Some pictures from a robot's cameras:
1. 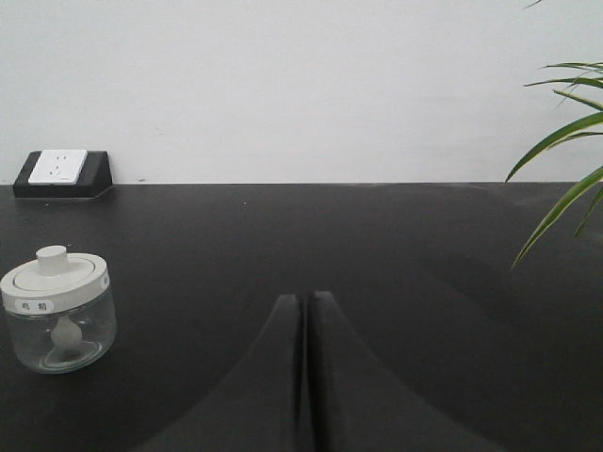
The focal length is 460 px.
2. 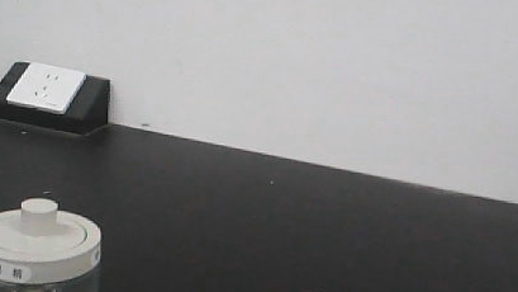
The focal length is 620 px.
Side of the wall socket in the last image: left.
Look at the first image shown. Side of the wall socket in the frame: left.
